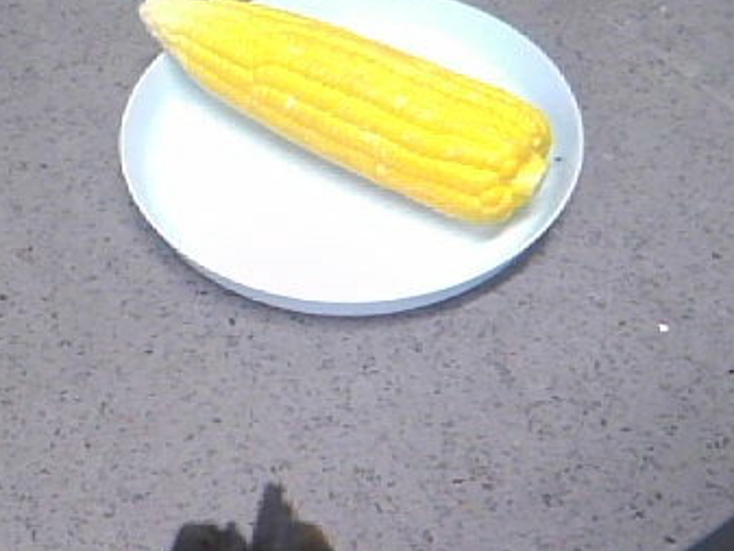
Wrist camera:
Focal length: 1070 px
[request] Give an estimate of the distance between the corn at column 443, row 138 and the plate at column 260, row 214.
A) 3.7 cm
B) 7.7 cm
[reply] B
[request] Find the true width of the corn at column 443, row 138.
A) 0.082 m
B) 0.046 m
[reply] B
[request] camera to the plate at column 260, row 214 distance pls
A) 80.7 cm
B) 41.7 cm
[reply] B
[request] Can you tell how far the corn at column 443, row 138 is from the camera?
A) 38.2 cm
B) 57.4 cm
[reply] A
